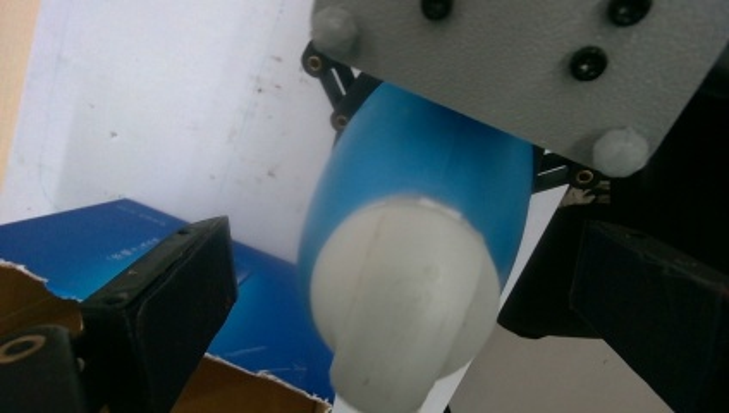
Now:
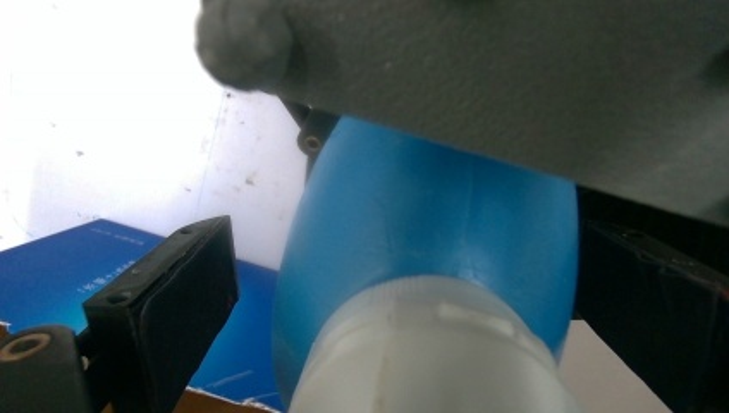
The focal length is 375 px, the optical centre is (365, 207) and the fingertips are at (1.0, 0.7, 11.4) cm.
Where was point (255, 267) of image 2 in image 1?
[271, 258]
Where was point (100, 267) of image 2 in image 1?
[125, 241]
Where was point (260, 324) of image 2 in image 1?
[274, 307]
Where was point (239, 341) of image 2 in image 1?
[255, 319]
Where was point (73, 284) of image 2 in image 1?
[100, 253]
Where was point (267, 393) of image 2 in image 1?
[279, 367]
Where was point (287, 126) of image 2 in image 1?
[313, 123]
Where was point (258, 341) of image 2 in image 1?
[272, 322]
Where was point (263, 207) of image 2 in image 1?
[283, 198]
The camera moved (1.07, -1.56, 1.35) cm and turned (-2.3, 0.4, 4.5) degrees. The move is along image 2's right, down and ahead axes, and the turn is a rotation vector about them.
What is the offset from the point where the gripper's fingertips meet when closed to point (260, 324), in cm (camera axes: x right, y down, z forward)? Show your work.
Same point in image 1: (274, 307)
Lens distortion: small
With the camera's turn undone = (274, 307) rotated by (2.3, -0.4, -4.5) degrees = (280, 298)
Shift in y = 298 - 324 = -26 px
Pixels from centre = 298 - 207 = 91 px
Depth = (focal length * move down - pixels from centre * move ahead) / shift = (375 * (-1.56) - 91 * 1.35) / (-26) = (-585 - 122.85) / (-26) = -707.85 / (-26) = 27.2 cm
Right of the camera = (x - centre x) * depth / focal length = (260 - 365) * 27.2 / 375 = -7.6 cm
Down from the camera = (y - centre y) * depth / focal length = (324 - 207) * 27.2 / 375 = 8.5 cm
Offset = (right, down, depth) - fingertips = (-7.6, 8.5, 27.2) - (1.0, 0.7, 11.4) = (-8.6, 7.8, 15.8) cm
Between the fingers? no
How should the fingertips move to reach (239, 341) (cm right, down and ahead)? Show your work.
Same point in image 1: (255, 319)
Lens distortion: small
With the camera's turn undone = (255, 319) rotated by (2.3, -0.4, -4.5) degrees = (262, 311)
Shift in y = 311 - 341 = -30 px
Pixels from centre = 311 - 207 = 104 px
Depth = (focal length * move down - pixels from centre * move ahead) / shift = (375 * (-1.56) - 104 * 1.35) / (-30) = (-585 - 140.4) / (-30) = -725.4 / (-30) = 24.2 cm
Right of the camera = (x - centre x) * depth / focal length = (239 - 365) * 24.2 / 375 = -8.1 cm
Down from the camera = (y - centre y) * depth / focal length = (341 - 207) * 24.2 / 375 = 8.6 cm
Offset = (right, down, depth) - fingertips = (-8.1, 8.6, 24.2) - (1.0, 0.7, 11.4) = (-9.1, 7.9, 12.8) cm
Between the fingers? no
